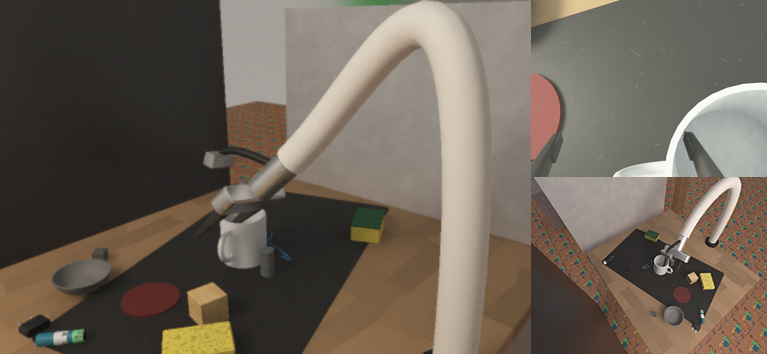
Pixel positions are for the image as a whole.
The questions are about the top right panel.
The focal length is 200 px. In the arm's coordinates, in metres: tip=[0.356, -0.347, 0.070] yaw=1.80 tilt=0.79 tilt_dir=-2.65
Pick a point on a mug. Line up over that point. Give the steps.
Mug: pixel (733, 134)
Going straight down, the gripper lands at: (644, 135)
Offset right in the picture ≈ 0.075 m
Offset up in the picture ≈ 0.000 m
Picture right, in the arm's axes = (cos(yaw), sin(yaw)) = (cos(1.80), sin(1.80)) = (-0.227, 0.974)
Picture up, in the arm's axes = (-sin(yaw), cos(yaw)) = (-0.974, -0.227)
Move = offset right × picture right + offset up × picture up = 0.075 × (-0.227, 0.974) + 0.000 × (-0.974, -0.227) = (-0.017, 0.073) m
Goal = tip + move = (0.356, -0.347) + (-0.017, 0.073) = (0.339, -0.274) m
Distance to move = √((-0.017)² + 0.073²) = 0.075 m
Lined up before moving (within 0.02 m)? 0.075 ≥ 0.02, so no
